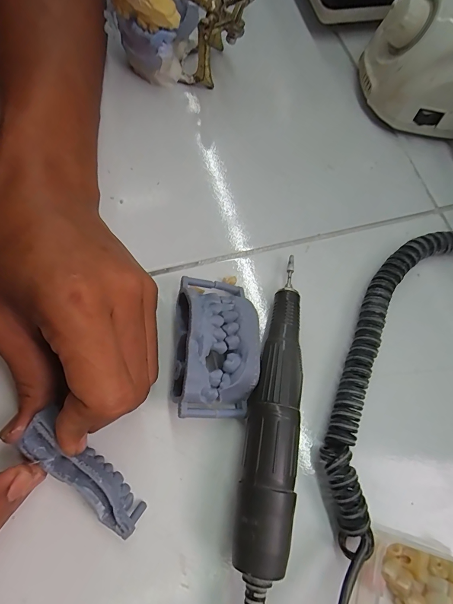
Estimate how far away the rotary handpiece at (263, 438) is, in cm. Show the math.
Opposite edges: (292, 257), (257, 578)
True span: about 18.0 cm
Span in pixels = sqrt((292 - 257)^2 + (578 - 257)^2) = 323 px
Focal length: about 330 px
Depth = focal length * true span / span in pixels = 330 * 18.0 / 323 = 18.4 cm
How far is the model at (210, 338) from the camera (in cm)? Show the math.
Opposite edges: (220, 281), (214, 418)
True span: about 8.0 cm
Span in pixels = sqrt((220 - 214)^2 + (418 - 281)^2) = 137 px
Depth = focal length * true span / span in pixels = 330 * 8.0 / 137 = 19.3 cm
